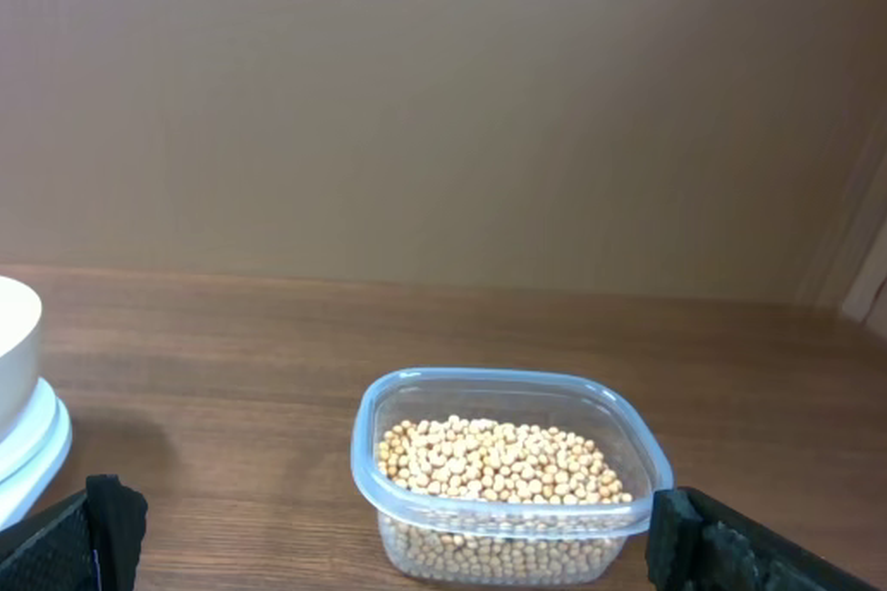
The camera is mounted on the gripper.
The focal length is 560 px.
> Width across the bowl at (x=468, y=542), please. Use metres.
0.158 m
